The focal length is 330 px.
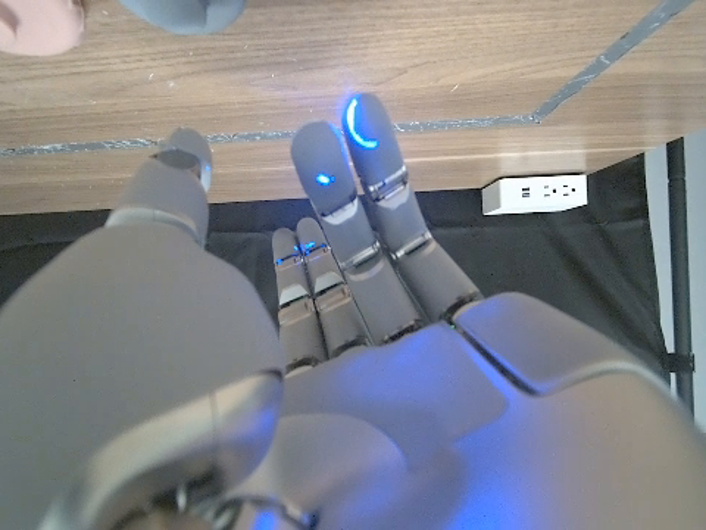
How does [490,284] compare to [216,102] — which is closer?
[216,102]

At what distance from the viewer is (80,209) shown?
0.533 meters

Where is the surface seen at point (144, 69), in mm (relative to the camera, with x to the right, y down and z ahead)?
(-136, -117, 213)

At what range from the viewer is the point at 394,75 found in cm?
24.2

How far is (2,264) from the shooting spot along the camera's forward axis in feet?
1.787

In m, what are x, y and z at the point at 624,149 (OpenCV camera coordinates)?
(0.346, -0.135, 0.436)

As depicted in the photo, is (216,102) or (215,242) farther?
(215,242)

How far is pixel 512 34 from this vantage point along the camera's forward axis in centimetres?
20.8

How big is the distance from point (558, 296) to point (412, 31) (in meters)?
0.522

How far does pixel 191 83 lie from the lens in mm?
230

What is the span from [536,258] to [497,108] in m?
0.361

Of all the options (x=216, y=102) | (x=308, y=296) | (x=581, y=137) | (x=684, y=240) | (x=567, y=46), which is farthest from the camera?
(x=684, y=240)

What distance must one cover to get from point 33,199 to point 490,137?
62.8cm

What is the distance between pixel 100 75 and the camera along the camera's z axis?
216mm

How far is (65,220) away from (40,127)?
36.2 centimetres

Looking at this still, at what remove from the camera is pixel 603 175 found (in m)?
0.545

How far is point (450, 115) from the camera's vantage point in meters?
0.309

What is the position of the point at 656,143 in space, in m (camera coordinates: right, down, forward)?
(0.372, -0.136, 0.420)

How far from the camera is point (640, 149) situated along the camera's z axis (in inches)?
17.28

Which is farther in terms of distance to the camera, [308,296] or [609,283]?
[609,283]

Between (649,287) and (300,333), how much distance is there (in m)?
0.639

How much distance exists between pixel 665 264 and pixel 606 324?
0.377 feet

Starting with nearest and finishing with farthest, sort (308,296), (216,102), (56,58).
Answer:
(308,296) → (56,58) → (216,102)
